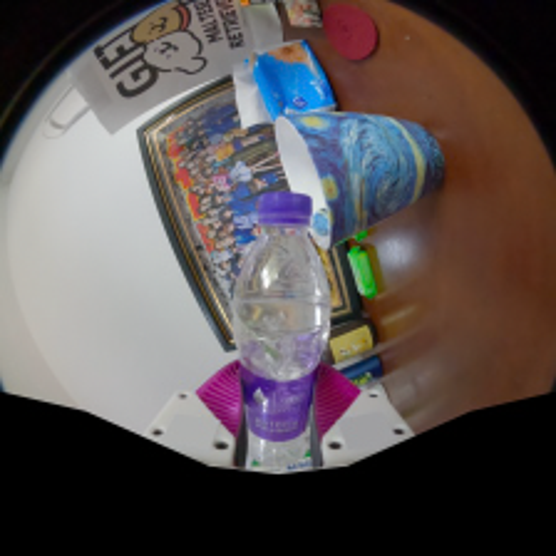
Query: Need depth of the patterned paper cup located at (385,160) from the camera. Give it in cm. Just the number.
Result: 9.1
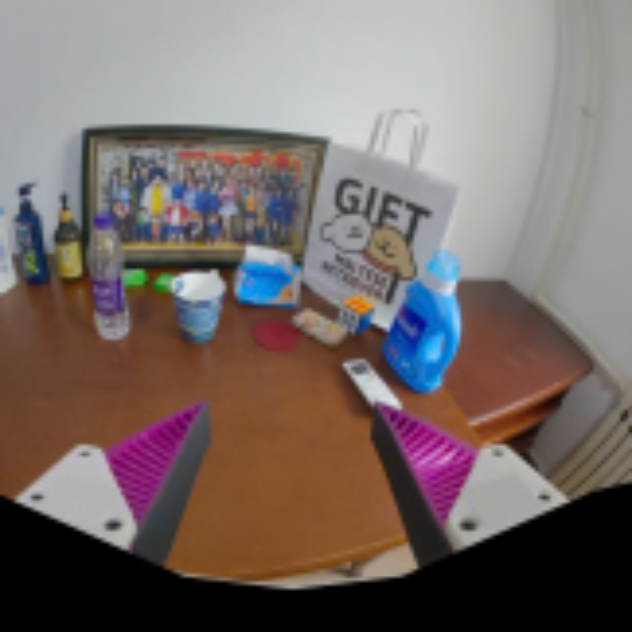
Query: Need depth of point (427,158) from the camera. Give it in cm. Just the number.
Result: 91.3
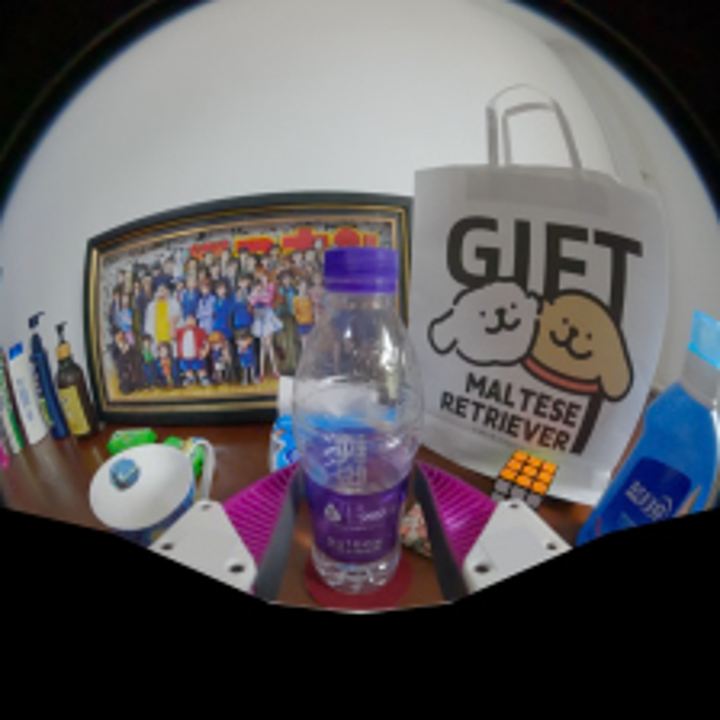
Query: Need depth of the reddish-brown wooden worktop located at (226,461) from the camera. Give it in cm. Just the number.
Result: 31.9
